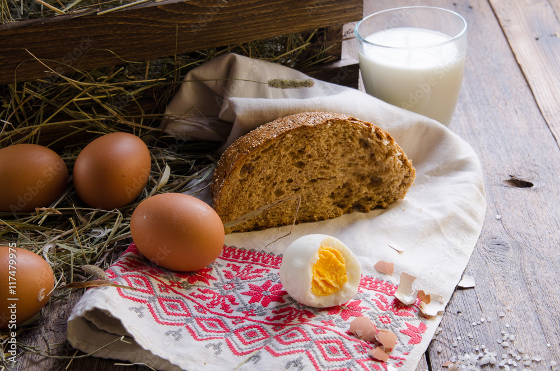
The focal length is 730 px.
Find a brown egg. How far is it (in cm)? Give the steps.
Position in the image: (177, 231)
Endpoints: (133, 217), (222, 246)
Size in pixels = sqrt((222 - 133)**2 + (246 - 217)**2) = 94 px
Real size ~ 5.6 cm
Distance = focal length * real size / size in pixels = 730 * 5.6 / 94 = 43.5 cm
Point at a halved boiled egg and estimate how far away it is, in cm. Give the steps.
Position in the image: (320, 271)
Endpoints: (282, 259), (359, 284)
Size in pixels = sqrt((359 - 282)**2 + (284 - 259)**2) = 81 px
Real size ~ 4.7 cm
Distance = focal length * real size / size in pixels = 730 * 4.7 / 81 = 42.4 cm
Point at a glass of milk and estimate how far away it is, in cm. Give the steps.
Position in the image: (414, 59)
Endpoints: (371, 15), (456, 100)
Size in pixels = sqrt((456 - 371)**2 + (100 - 15)**2) = 120 px
Real size ~ 9.2 cm
Distance = focal length * real size / size in pixels = 730 * 9.2 / 120 = 56.0 cm
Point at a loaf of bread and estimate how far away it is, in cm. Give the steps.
Position in the image: (309, 171)
Endpoints: (210, 186), (407, 157)
Size in pixels = sqrt((407 - 210)**2 + (186 - 157)**2) = 199 px
Real size ~ 13.5 cm
Distance = focal length * real size / size in pixels = 730 * 13.5 / 199 = 49.5 cm
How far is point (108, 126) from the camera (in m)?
0.544
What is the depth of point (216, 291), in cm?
44.8
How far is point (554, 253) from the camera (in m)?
0.466
